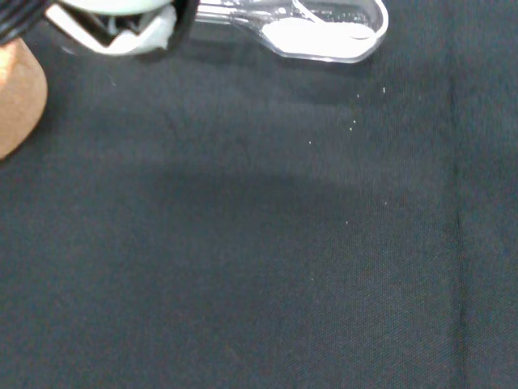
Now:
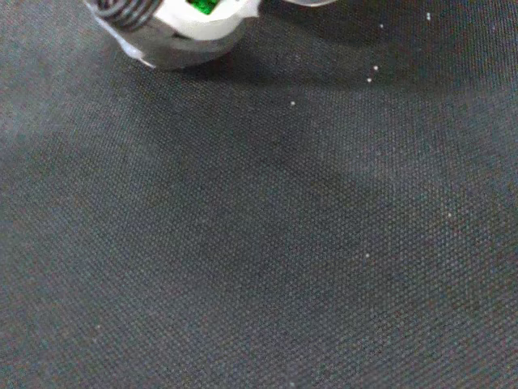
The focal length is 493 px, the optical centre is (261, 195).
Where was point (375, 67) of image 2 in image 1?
[354, 120]
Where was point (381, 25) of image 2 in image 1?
[358, 93]
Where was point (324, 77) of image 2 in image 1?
[326, 125]
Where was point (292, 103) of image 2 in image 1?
[309, 141]
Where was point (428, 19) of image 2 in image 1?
[384, 89]
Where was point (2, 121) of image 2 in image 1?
[152, 152]
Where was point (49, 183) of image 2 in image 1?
[185, 187]
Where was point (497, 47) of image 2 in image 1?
[420, 108]
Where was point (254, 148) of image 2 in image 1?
[290, 167]
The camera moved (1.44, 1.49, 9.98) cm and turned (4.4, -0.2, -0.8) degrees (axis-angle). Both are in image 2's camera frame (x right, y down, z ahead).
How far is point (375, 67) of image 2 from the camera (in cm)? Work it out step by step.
Same point in image 1: (354, 120)
Lens distortion: small
With the camera's turn undone = (354, 120) rotated by (-4.4, 0.2, 0.8) degrees = (356, 160)
Shift in y = 160 − 67 = 93 px
Pixels from centre = 160 − 195 = -35 px
Depth = (focal length × move down − pixels from centre × move ahead) / shift = (493 × 1.49 − (-35) × 9.98) / 93 = (734.57 − (-349.3)) / 93 = 1083.87 / 93 = 11.7 cm
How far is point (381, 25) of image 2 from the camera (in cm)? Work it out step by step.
Same point in image 1: (358, 93)
Lens distortion: small
With the camera's turn undone = (358, 93) rotated by (-4.4, 0.2, 0.8) degrees = (360, 133)
Shift in y = 133 − 25 = 108 px
Pixels from centre = 133 − 195 = -62 px
Depth = (focal length × move down − pixels from centre × move ahead) / shift = (493 × 1.49 − (-62) × 9.98) / 108 = (734.57 − (-618.76)) / 108 = 1353.33 / 108 = 12.5 cm
